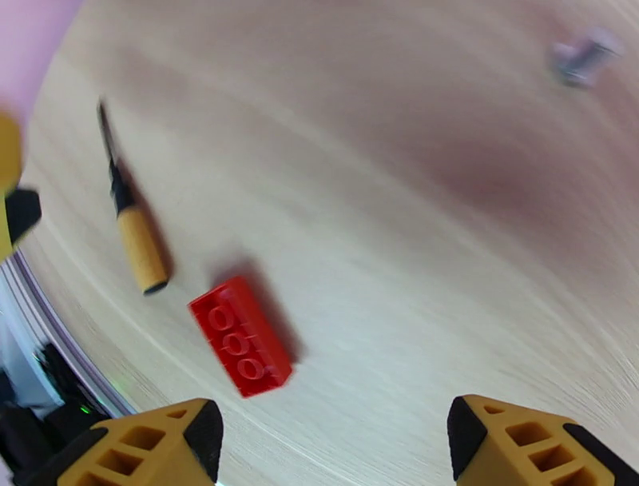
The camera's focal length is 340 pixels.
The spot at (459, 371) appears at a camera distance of 0.169 meters.
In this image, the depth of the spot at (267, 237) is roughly 0.182 meters.
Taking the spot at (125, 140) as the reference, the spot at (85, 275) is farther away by 0.031 meters.
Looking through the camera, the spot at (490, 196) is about 0.152 meters away.
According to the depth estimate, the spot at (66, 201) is 0.223 meters from the camera.
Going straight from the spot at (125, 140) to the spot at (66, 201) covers 0.097 meters.
